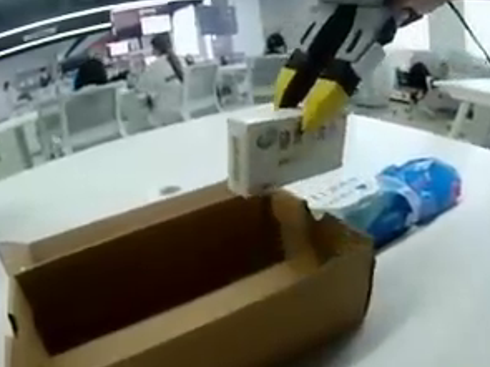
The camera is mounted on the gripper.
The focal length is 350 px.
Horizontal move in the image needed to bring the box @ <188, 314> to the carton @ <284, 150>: right.
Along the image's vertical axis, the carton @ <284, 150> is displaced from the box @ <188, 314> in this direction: up.
